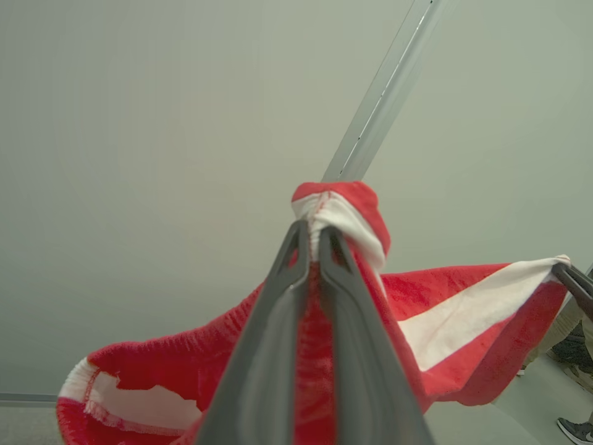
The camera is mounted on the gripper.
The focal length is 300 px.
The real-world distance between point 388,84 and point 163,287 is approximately 49.9cm.
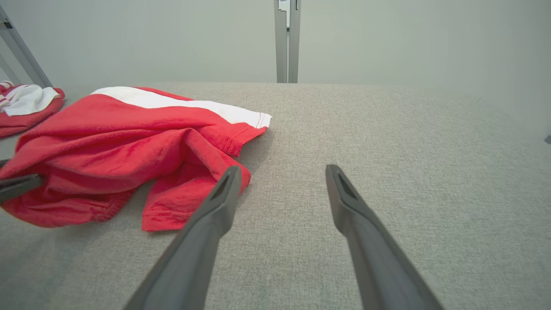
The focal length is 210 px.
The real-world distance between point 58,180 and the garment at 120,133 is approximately 5.9cm.
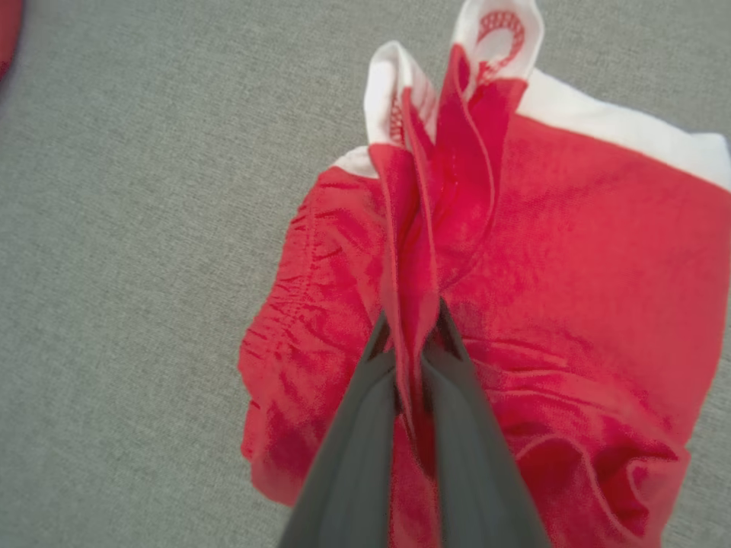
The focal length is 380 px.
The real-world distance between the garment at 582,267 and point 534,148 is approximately 5.6cm.
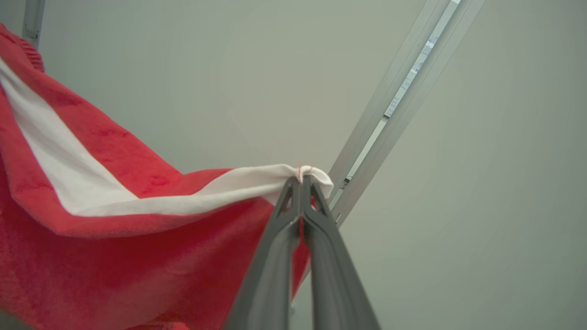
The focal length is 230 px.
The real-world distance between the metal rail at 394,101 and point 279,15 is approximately 28.5cm.
